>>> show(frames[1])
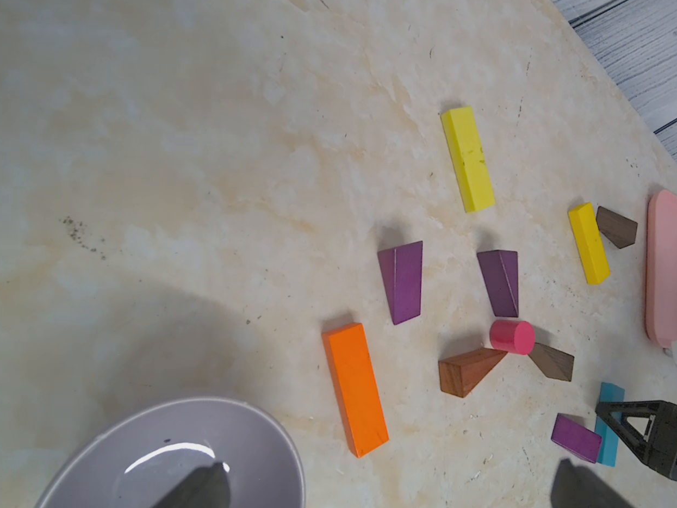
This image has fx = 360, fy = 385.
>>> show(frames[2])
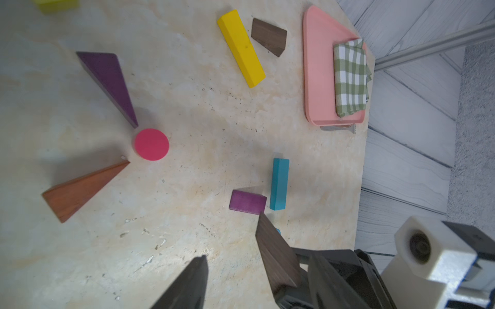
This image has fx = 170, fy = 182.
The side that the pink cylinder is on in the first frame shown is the right.
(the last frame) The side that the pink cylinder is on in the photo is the left.
